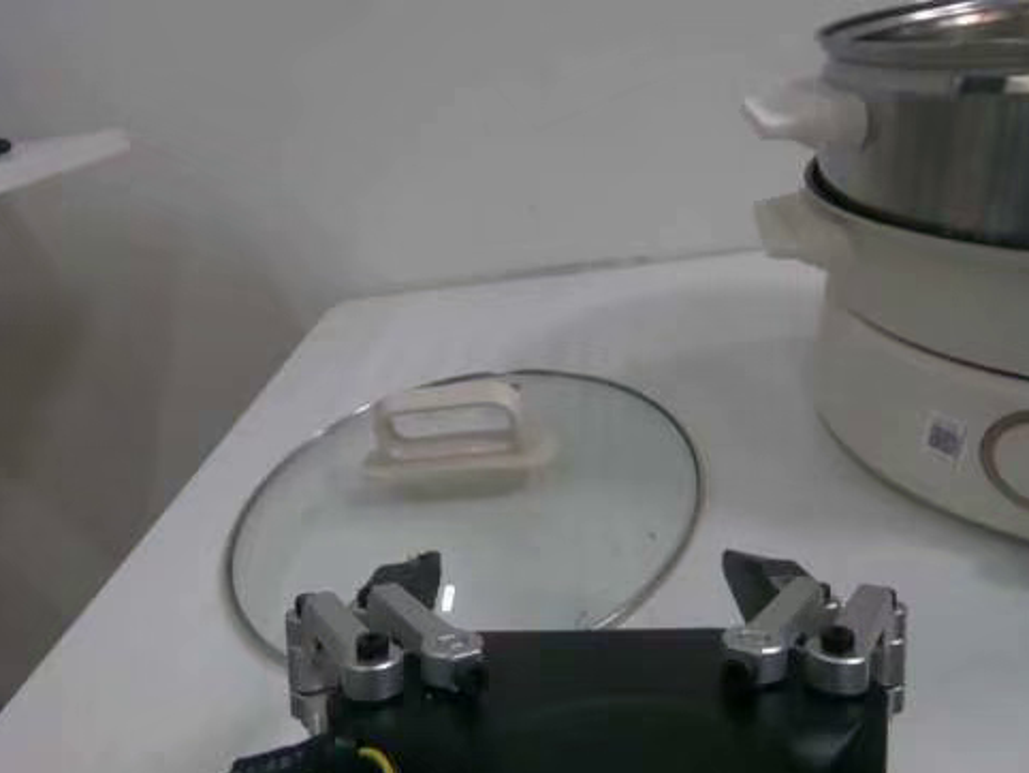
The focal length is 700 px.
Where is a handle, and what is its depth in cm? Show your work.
Pixel: (808, 114)
Edges: (743, 114), (867, 114)
Size in pixels = 867 − 743 = 124 px
True size ≈ 5.8 cm
Depth = focal length × true size / size in pixels = 700 × 5.8 / 124 = 32.7 cm
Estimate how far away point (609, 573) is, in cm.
35.8
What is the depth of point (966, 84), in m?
0.257
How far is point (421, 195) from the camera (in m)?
0.707
